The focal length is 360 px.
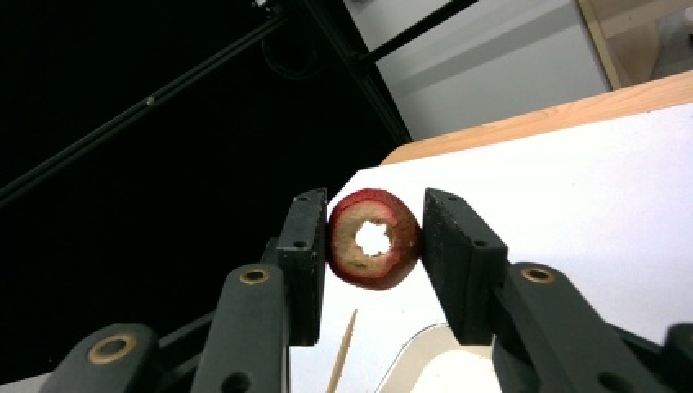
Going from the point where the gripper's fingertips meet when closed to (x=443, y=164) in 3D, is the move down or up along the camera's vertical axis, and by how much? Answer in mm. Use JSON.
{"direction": "up", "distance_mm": 46}

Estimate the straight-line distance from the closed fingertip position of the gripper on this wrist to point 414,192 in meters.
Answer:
0.333

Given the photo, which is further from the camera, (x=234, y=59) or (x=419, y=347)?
(x=234, y=59)

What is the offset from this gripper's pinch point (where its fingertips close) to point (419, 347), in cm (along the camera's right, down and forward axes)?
(3.8, 9.1, 11.5)

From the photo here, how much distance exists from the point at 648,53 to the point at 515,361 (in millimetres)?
1639

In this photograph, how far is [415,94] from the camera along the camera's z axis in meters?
1.766

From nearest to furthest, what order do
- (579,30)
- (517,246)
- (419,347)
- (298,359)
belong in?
(419,347) → (517,246) → (298,359) → (579,30)

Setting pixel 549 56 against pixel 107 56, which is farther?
pixel 549 56

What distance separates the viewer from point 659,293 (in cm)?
17.9

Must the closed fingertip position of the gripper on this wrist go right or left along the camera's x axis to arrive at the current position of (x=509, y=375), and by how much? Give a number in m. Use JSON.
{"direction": "right", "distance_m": 0.022}

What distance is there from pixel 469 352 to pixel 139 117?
1161 mm

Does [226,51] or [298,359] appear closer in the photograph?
[298,359]

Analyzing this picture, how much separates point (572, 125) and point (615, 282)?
0.748 ft

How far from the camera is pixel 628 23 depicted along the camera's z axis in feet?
3.666

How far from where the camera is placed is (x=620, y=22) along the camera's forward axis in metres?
1.125

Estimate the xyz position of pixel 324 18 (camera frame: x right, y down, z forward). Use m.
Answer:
(-0.079, -0.648, 1.296)

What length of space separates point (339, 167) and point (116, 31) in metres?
0.865

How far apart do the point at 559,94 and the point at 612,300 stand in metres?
1.421

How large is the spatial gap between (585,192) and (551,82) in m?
1.319

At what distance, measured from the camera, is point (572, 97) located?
1334 millimetres

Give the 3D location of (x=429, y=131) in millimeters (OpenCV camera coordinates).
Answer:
(433, -334, 1851)

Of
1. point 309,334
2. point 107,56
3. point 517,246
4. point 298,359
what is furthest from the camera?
point 107,56

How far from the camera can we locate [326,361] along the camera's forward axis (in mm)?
292

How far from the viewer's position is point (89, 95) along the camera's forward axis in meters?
1.024

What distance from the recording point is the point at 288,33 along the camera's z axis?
135.5 cm

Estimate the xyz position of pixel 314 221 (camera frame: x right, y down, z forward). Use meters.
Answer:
(-0.007, 0.006, 0.084)

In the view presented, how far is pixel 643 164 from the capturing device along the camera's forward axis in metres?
0.252
